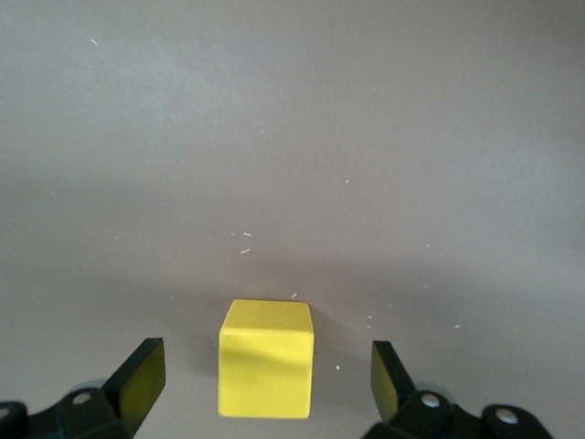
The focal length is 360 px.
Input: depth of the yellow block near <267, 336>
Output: 7.1 in
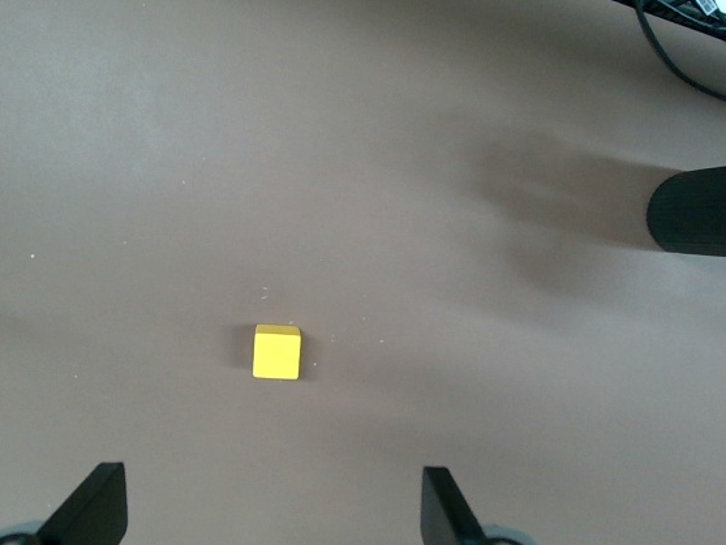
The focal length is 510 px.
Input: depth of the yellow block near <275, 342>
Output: 21.3 in
